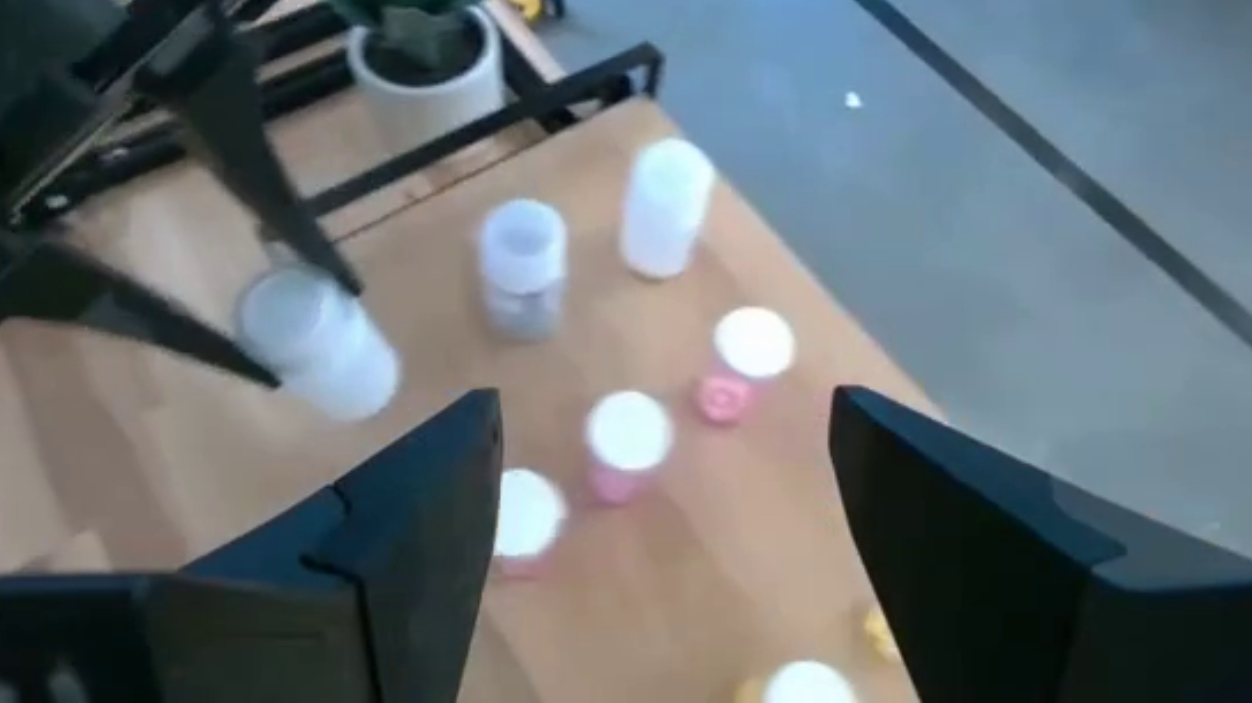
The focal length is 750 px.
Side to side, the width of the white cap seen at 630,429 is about twenty-eight millimetres.
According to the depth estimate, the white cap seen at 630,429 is two hundred forty-two millimetres from the camera.
